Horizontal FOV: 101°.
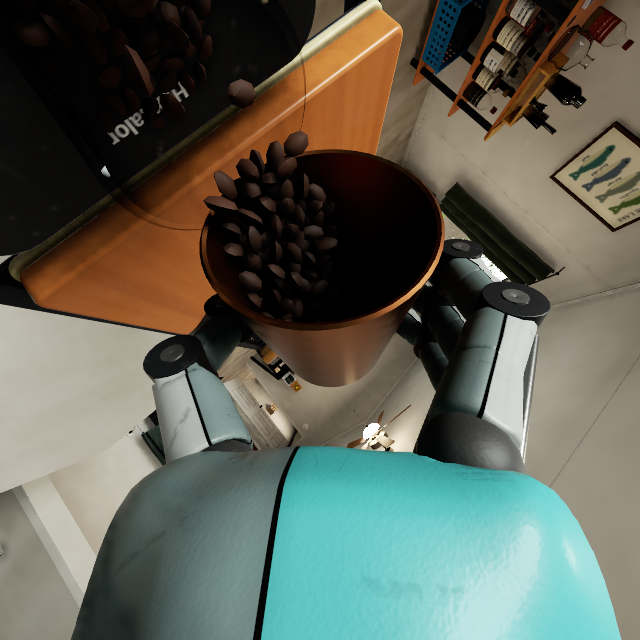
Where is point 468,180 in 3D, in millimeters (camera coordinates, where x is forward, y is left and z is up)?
(2562, -1459, 1371)

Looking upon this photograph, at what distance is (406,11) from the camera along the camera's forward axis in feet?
4.915

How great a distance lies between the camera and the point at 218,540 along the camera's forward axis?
0.095 feet

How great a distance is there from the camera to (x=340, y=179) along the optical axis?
10.1 cm

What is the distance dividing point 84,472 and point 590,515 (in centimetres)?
357.9

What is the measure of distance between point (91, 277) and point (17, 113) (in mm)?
81

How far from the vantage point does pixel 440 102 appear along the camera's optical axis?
2.269m

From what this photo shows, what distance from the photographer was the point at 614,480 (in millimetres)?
1284

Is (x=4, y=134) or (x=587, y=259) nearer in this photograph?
(x=4, y=134)

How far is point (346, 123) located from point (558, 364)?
109.79 inches

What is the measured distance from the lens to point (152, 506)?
0.037 metres

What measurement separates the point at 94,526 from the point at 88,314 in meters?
3.027

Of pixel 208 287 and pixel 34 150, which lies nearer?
pixel 34 150

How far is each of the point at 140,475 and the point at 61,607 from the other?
6.066 feet

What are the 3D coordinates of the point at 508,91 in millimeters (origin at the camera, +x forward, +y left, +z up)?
(1560, -1127, 1367)

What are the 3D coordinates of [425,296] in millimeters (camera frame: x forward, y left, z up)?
(103, -42, 9)

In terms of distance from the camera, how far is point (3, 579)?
1.144 m

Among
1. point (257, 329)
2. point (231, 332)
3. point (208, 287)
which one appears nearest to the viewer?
point (257, 329)

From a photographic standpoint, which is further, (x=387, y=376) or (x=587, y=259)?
(x=387, y=376)

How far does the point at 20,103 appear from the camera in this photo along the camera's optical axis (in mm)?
90

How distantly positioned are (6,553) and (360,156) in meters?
2.081

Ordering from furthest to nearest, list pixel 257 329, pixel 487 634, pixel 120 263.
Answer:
pixel 120 263 → pixel 257 329 → pixel 487 634

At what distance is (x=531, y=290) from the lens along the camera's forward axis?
0.066m
